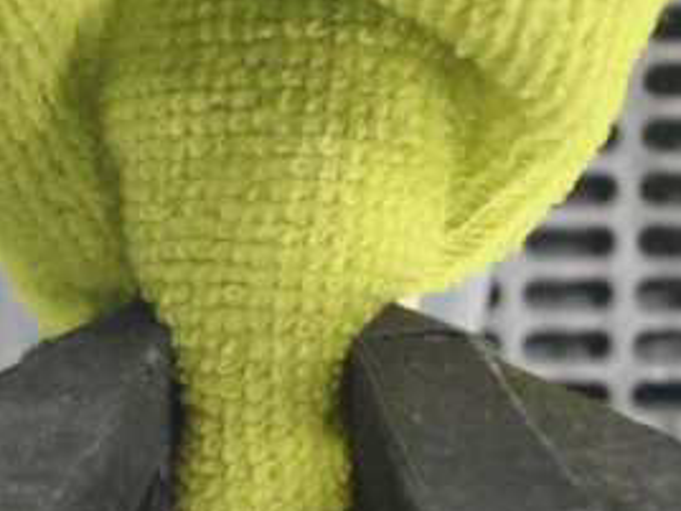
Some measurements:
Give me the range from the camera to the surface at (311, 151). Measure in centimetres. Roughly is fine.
Roughly 14 centimetres from the viewpoint.
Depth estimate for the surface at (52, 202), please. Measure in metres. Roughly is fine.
Somewhere near 0.15 metres.
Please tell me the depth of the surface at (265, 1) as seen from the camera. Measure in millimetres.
The surface at (265, 1) sits about 136 millimetres away.
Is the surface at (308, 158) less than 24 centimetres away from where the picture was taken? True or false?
True.
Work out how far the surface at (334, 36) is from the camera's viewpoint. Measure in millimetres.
Estimated at 136 millimetres.
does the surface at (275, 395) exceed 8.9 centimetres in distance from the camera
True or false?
True.
